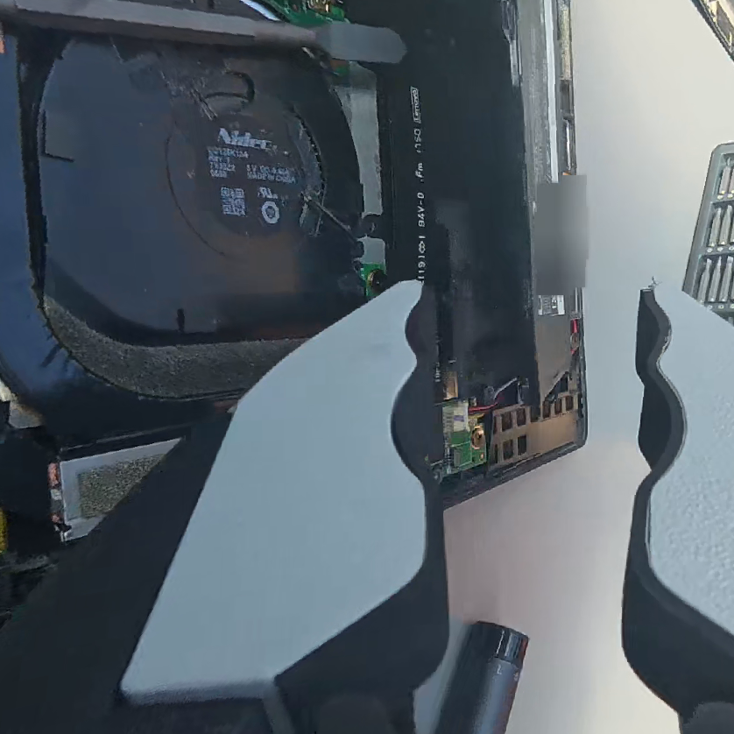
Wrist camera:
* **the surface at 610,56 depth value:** 0.269 m
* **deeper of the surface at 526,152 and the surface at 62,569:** the surface at 526,152
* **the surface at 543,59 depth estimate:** 0.210 m
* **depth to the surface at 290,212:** 0.143 m
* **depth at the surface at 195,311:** 0.129 m
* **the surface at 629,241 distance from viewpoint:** 0.284 m
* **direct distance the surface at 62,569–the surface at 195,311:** 0.055 m
